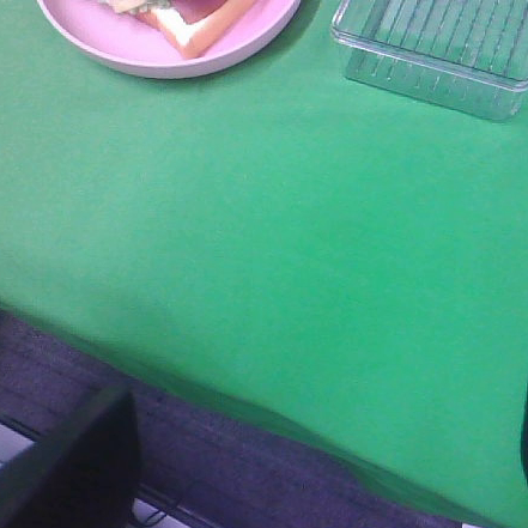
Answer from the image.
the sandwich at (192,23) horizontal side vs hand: Left
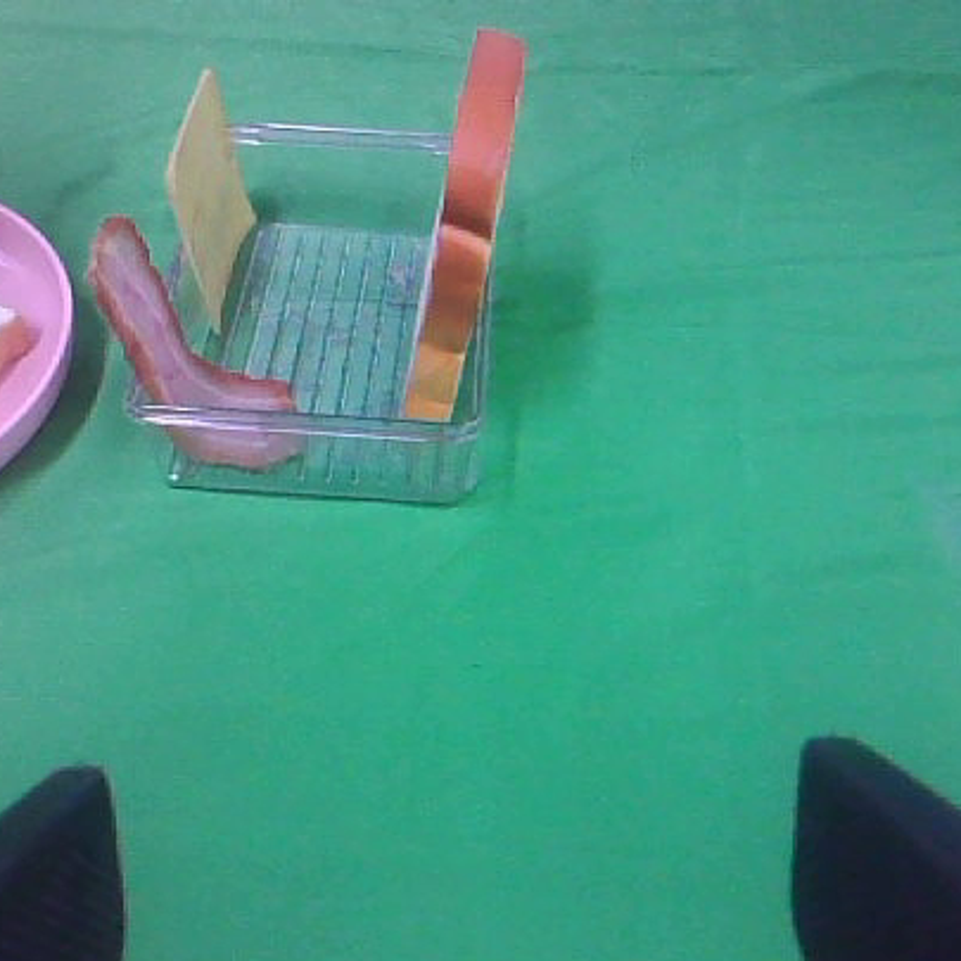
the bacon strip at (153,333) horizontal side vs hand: Left
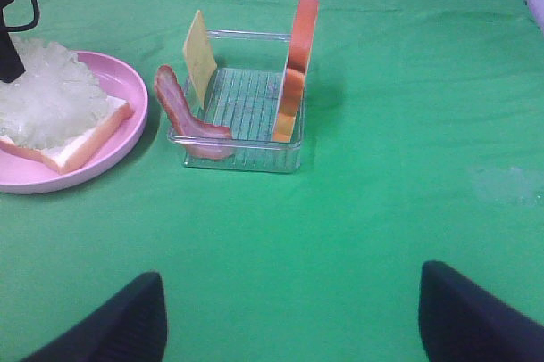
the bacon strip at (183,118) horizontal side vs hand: Left
